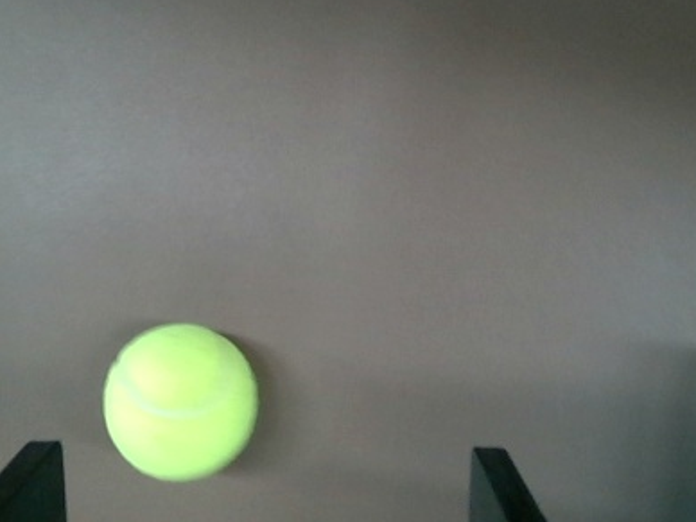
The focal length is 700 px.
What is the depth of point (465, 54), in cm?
36.8
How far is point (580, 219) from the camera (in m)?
0.358
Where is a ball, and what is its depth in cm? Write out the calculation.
Pixel: (180, 395)
Edges: (181, 325), (181, 479)
Size in pixels = 479 - 325 = 154 px
Real size ≈ 7.1 cm
Distance = focal length · real size / size in pixels = 700 · 7.1 / 154 = 32.3 cm
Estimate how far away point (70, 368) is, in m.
0.359
